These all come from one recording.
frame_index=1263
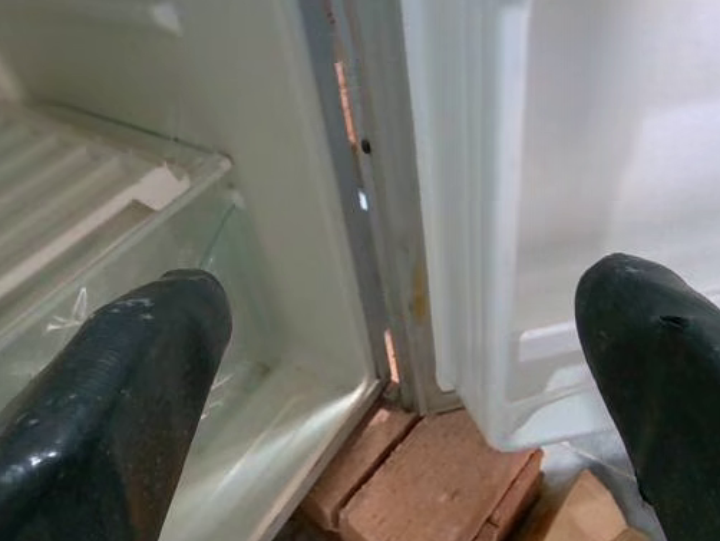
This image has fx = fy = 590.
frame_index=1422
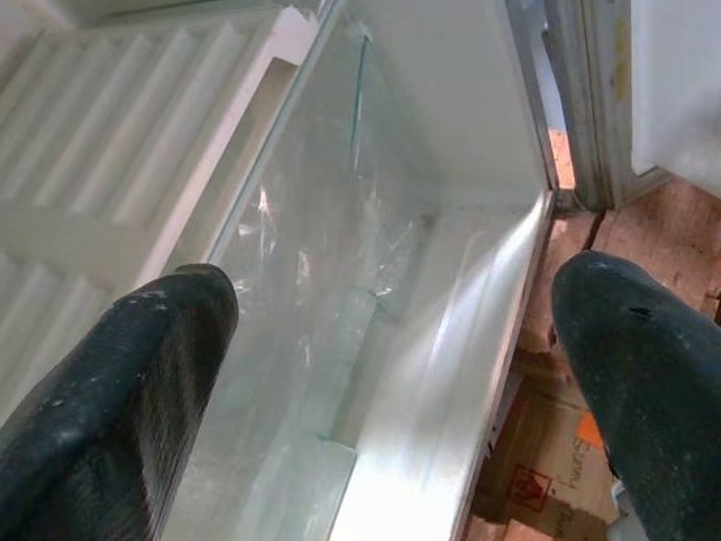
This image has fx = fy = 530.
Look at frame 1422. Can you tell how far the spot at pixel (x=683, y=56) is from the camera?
272 millimetres
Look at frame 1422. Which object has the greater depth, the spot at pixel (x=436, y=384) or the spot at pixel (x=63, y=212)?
the spot at pixel (x=436, y=384)
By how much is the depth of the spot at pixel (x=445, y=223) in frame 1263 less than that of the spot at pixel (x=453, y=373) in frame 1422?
58 millimetres
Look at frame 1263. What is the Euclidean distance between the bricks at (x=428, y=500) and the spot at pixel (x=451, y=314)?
193 millimetres
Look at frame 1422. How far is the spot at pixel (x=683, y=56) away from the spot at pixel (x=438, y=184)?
201 millimetres
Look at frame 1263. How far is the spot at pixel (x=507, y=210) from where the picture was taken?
268 millimetres
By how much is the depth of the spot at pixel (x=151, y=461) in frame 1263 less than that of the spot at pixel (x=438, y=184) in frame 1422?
369 millimetres
